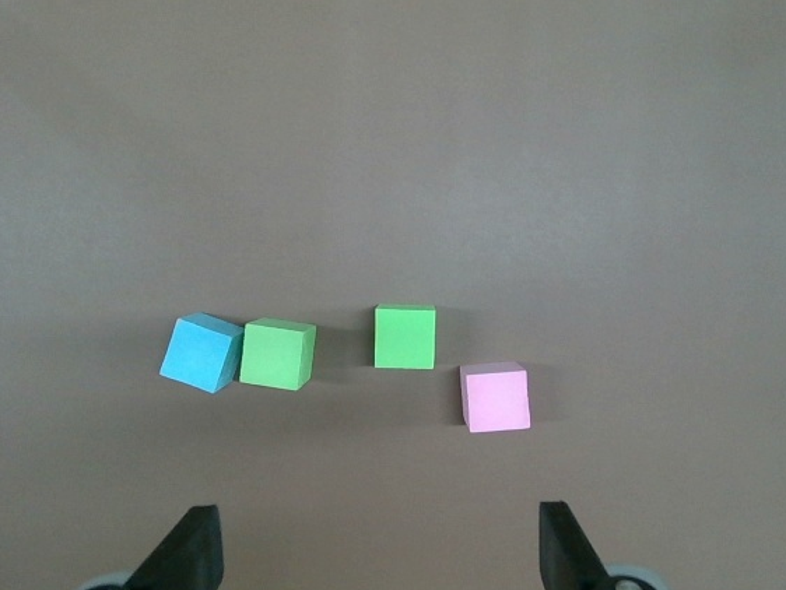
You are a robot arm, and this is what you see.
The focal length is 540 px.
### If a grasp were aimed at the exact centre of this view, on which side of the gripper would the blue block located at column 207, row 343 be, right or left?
left

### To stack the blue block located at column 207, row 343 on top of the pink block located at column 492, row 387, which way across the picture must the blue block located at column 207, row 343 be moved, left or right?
right

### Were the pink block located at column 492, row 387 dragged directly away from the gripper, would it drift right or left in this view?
right

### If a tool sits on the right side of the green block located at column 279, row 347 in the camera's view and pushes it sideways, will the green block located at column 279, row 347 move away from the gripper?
yes

